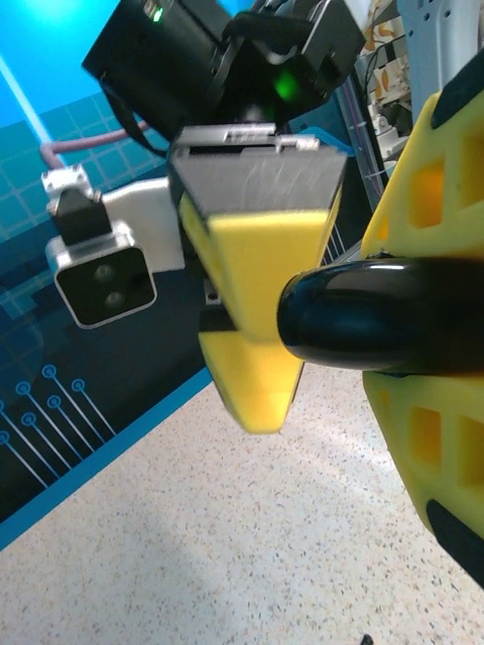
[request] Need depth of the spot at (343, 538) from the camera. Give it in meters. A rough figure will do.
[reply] 0.29 m.
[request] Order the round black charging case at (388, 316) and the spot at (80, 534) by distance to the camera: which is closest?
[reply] The round black charging case at (388, 316).
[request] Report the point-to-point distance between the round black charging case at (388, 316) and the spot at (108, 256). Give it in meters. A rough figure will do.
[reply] 0.14 m.
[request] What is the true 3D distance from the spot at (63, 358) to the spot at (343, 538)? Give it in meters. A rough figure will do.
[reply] 0.41 m.
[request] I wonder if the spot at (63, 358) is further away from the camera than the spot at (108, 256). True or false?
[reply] True.
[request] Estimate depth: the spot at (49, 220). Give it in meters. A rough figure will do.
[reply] 0.49 m.
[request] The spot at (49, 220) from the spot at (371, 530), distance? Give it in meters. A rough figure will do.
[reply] 0.49 m.
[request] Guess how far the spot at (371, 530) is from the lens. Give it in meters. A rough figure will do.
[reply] 0.29 m.
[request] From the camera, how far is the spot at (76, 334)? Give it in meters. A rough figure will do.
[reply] 0.53 m.
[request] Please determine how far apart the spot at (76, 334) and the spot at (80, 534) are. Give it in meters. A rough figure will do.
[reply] 0.25 m.
